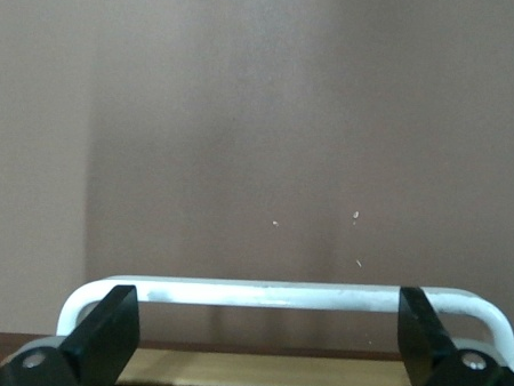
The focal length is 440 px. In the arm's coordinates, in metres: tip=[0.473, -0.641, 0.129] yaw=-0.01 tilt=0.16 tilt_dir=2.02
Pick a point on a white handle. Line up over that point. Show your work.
White handle: at (80, 297)
Going straight down, the gripper lands at: (296, 245)
Offset right in the picture ≈ -0.076 m
Offset up in the picture ≈ 0.003 m
Picture right, in the arm's axes = (cos(yaw), sin(yaw)) = (cos(-0.01), sin(-0.01)) = (1.000, -0.010)
Picture up, in the arm's axes = (-sin(yaw), cos(yaw)) = (0.010, 1.000)
Move = offset right × picture right + offset up × picture up = -0.076 × (1.000, -0.010) + 0.003 × (0.010, 1.000) = (-0.076, 0.004) m
New position = tip + move = (0.473, -0.641) + (-0.076, 0.004) = (0.397, -0.637) m
Distance to move = √((-0.076)² + 0.004²) = 0.076 m
Already lined up (within 0.02 m)? 0.076 ≥ 0.02, so no
